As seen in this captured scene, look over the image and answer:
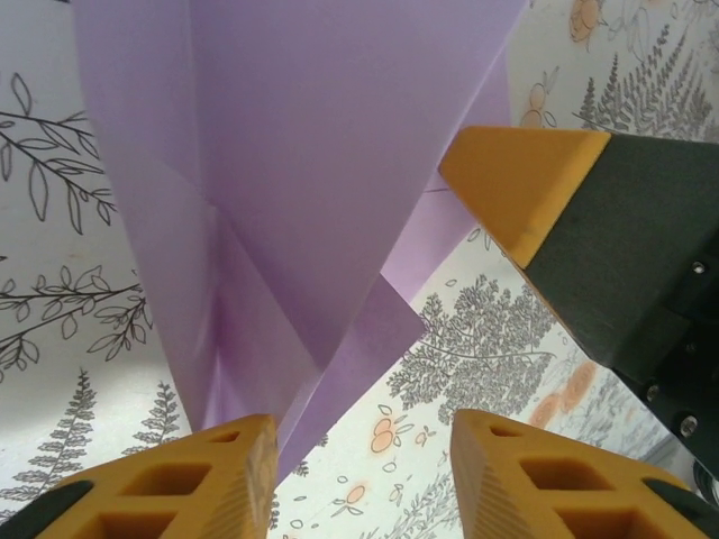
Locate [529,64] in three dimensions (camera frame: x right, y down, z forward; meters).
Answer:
(0.061, -0.071, 0.152)

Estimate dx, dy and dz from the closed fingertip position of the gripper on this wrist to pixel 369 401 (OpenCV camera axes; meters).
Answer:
(0.003, 0.013, 0.066)

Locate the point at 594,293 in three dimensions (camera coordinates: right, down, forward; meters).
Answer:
(0.057, 0.006, 0.105)

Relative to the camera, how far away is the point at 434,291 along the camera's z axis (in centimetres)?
16.1

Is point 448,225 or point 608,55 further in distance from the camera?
point 608,55

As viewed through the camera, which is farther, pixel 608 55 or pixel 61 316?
pixel 608 55

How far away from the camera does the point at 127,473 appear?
6.7 cm

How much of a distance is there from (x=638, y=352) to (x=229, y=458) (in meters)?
0.10

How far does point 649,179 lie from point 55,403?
13.9 centimetres

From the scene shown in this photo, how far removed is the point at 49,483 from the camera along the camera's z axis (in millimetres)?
99

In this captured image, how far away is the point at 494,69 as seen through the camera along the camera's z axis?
14.2 centimetres

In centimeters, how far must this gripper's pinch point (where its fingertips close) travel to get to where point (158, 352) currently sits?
5.2

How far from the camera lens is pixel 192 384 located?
4.46 inches

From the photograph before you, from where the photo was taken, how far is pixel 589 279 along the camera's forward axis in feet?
0.34

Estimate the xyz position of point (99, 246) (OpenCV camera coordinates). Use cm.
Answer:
(-5.2, -0.5, 8.9)

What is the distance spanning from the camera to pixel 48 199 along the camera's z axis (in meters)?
0.08

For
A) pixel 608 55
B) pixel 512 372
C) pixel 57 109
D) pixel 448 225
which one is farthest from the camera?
pixel 512 372

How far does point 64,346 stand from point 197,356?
0.03 metres

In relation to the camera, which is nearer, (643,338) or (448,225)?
(643,338)

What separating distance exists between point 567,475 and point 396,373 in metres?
0.09

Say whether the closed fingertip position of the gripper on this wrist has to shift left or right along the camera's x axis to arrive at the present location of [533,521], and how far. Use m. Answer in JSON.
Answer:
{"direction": "right", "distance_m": 0.020}

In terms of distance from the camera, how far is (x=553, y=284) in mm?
107

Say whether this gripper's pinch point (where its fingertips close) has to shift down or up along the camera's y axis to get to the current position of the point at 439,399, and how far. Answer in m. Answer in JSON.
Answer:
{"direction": "down", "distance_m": 0.020}

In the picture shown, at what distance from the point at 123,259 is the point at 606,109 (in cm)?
20.1

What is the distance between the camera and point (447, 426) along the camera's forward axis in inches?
7.89

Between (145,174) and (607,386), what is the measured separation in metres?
0.35

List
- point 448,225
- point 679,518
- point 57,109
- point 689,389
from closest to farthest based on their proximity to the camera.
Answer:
point 679,518 → point 57,109 → point 689,389 → point 448,225
